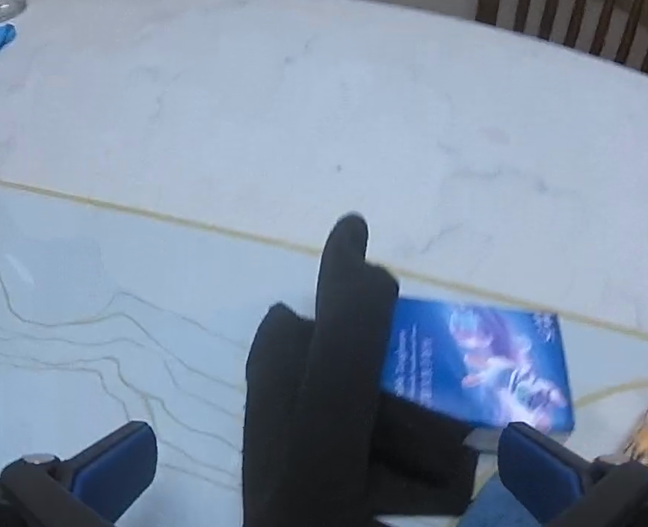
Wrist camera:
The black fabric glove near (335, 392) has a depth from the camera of 15.7 centimeters.
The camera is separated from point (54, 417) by 19.6 centimeters.
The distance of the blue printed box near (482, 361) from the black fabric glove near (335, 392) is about 6.2 centimeters.
